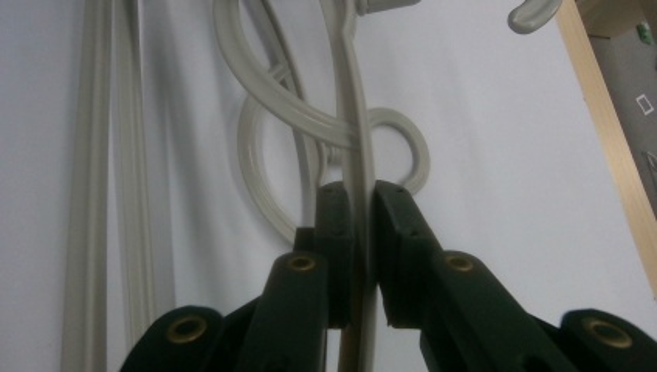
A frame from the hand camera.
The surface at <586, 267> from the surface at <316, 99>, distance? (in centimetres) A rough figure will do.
27
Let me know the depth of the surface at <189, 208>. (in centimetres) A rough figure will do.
18
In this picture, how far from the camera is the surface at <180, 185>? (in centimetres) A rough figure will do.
18
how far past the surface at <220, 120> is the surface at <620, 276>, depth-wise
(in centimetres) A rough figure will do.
10
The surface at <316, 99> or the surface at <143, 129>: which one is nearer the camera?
surface at <143, 129>
